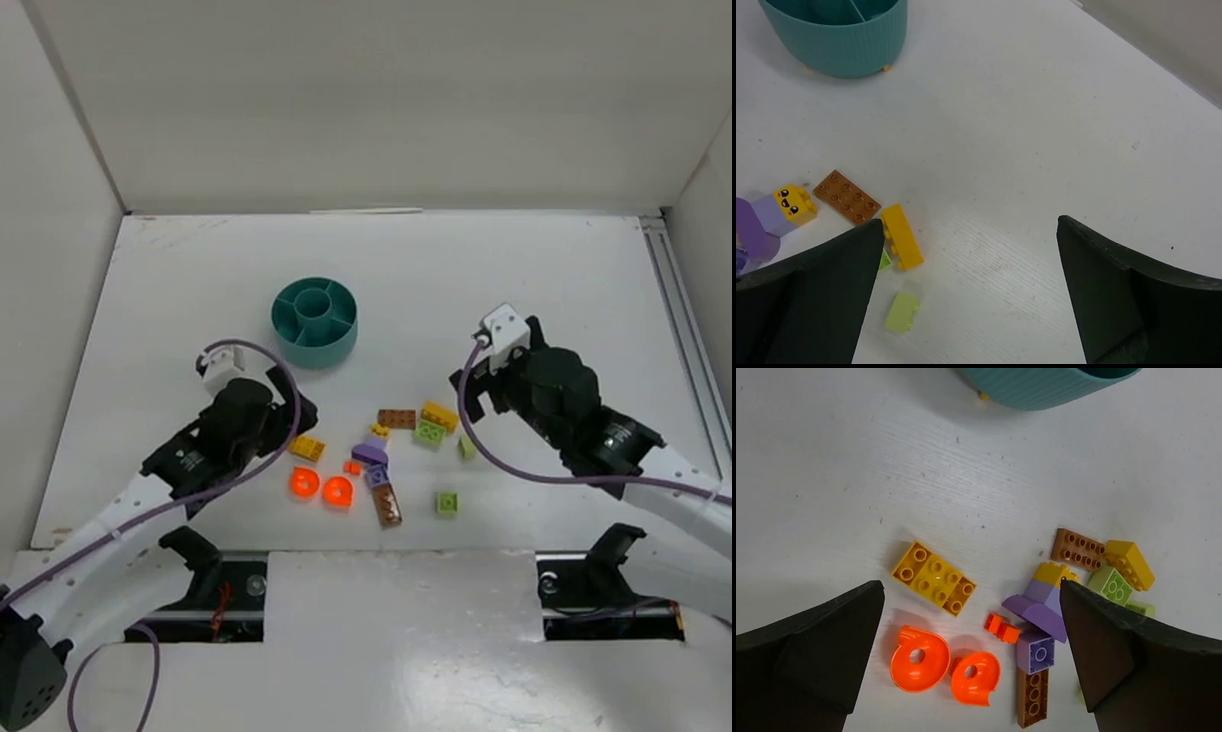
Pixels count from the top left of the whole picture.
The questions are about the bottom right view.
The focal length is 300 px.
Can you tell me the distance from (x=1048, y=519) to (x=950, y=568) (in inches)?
4.72

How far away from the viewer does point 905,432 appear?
0.708ft

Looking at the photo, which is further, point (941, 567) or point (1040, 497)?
point (1040, 497)

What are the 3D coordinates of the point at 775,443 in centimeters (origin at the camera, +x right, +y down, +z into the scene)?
(-12.5, -6.8, 17.9)

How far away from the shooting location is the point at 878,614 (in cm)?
14.5

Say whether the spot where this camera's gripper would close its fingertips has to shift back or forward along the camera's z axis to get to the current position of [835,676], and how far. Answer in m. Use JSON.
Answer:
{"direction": "back", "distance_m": 0.047}

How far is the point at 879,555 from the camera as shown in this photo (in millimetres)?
218

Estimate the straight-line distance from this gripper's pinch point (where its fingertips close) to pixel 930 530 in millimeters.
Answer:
98

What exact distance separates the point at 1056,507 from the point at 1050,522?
0.61 inches

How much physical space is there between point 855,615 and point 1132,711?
0.101m

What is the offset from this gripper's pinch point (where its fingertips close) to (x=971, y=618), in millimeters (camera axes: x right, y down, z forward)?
(-2, 40, 113)

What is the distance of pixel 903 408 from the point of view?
0.213 metres

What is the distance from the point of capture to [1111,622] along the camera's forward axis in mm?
91

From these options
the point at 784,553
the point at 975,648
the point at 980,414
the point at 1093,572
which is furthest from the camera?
the point at 1093,572

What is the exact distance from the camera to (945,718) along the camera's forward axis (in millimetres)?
262

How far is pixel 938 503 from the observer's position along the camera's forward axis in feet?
0.770

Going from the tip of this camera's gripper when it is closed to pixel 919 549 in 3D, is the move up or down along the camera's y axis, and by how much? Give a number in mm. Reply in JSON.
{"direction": "up", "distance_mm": 19}

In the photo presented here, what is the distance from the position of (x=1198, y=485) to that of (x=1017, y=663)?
14.47 inches

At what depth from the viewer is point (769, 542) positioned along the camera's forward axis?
184 millimetres

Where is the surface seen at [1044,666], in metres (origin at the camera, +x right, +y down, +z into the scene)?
(0.061, 0.108, 0.282)

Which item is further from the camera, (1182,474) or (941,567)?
(1182,474)

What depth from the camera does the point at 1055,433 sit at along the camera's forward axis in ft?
0.928

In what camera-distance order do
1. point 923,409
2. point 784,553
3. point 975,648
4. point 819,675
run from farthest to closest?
1. point 975,648
2. point 923,409
3. point 784,553
4. point 819,675

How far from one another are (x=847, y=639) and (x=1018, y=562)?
0.191 metres

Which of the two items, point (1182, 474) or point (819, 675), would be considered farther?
point (1182, 474)

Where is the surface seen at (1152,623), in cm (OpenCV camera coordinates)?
(5.3, 2.1, 9.0)

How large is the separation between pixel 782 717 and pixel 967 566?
18.5 centimetres
